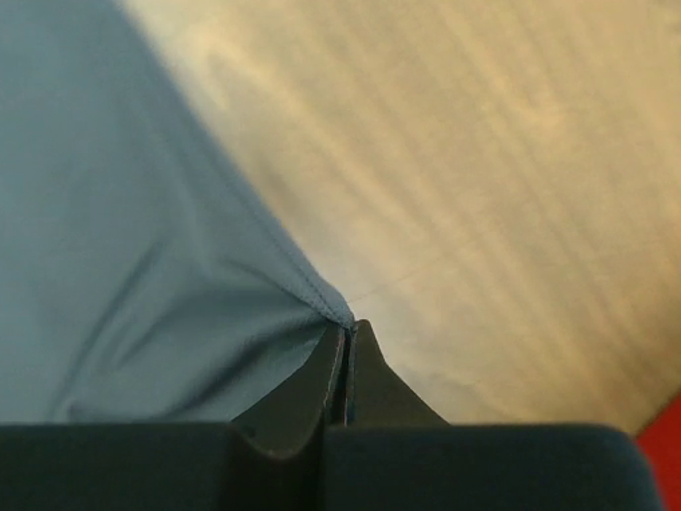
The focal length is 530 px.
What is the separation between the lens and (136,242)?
0.184m

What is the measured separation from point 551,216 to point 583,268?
0.026 m

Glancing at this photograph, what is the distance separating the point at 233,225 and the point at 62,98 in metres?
0.068

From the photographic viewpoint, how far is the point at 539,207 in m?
0.207

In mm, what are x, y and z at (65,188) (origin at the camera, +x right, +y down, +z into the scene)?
(-91, -22, 180)

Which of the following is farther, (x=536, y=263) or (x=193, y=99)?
(x=536, y=263)

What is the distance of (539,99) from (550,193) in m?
0.038

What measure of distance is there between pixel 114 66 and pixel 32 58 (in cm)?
2.4

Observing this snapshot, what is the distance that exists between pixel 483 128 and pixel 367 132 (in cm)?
4.6

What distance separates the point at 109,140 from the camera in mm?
181

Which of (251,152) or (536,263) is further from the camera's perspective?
(536,263)

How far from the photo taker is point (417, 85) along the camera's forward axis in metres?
0.197

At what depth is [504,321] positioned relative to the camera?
20.5 centimetres

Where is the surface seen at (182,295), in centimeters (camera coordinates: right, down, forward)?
(-5.4, 1.4, 18.5)

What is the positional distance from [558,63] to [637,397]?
0.474 ft

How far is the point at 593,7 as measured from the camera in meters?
0.211

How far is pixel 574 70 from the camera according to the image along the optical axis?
20.9 cm

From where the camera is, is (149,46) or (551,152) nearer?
(149,46)

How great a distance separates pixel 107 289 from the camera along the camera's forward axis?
0.183 meters

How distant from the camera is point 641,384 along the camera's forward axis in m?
0.217

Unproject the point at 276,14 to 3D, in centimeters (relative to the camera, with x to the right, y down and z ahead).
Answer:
(-2.2, -8.5, 18.8)
